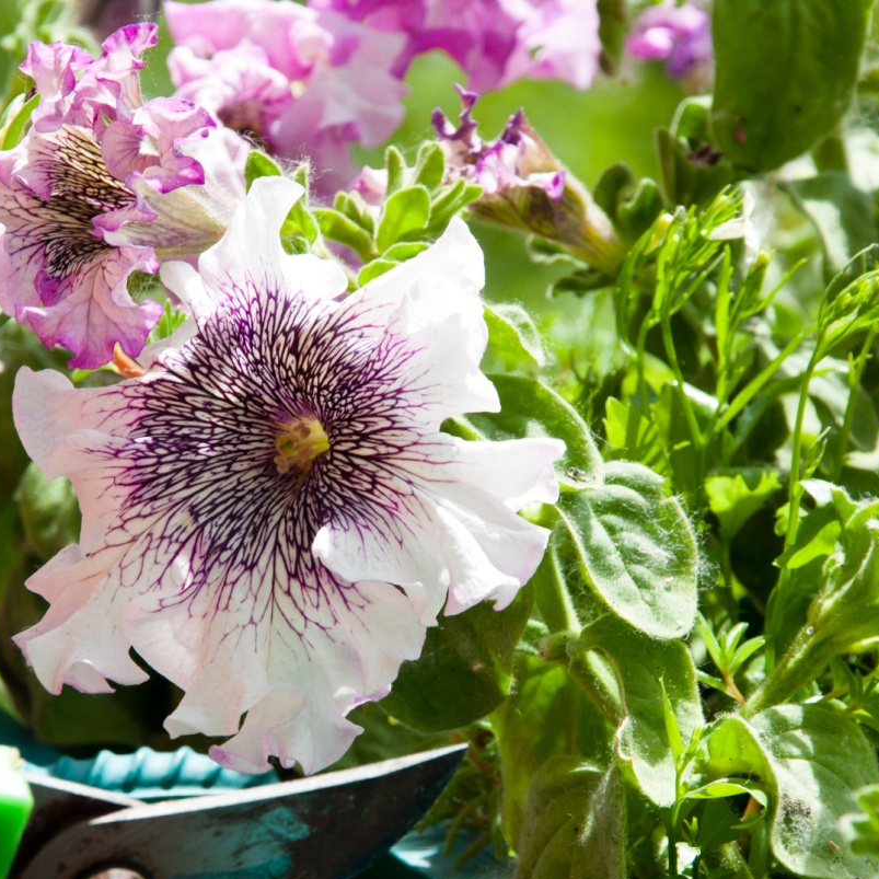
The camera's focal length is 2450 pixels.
How far does the camera sit from the purple-veined petunia at (281, 493)?
[1] 22.5 cm [2] 45.0 cm
Answer: [2] 45.0 cm
What is the depth value of the pruning shears at (48, 875)?
[1] 27.0 cm [2] 9.6 cm [3] 16.1 cm [4] 45.2 cm
Answer: [4] 45.2 cm
How far is the metal blade at (208, 860) from where the picture was taken?
[1] 81.5 cm [2] 45.8 cm
Answer: [2] 45.8 cm
Which is nearest the camera out of the surface at (72, 645) and the surface at (814, 389)?
[1] the surface at (814, 389) [2] the surface at (72, 645)
Answer: [2] the surface at (72, 645)
Could you estimate how far the surface at (661, 569) is from the camera?
[1] 184.0 cm [2] 43.7 cm [3] 89.7 cm [4] 21.3 cm
Answer: [2] 43.7 cm
What's the straight distance from the purple-veined petunia at (281, 493) over to the metal blade at (208, 860)?
[1] 4.2 cm [2] 7.1 cm [3] 11.7 cm
Answer: [2] 7.1 cm
How far apart, point to point, are the surface at (814, 389) and the pruning shears at (48, 875)?
[1] 30.1 cm [2] 19.5 cm
Answer: [2] 19.5 cm
Where along the depth axis is the surface at (193, 191), counting from the camera?
[1] 122.0 cm [2] 73.8 cm [3] 27.0 cm [4] 44.6 cm
Answer: [4] 44.6 cm
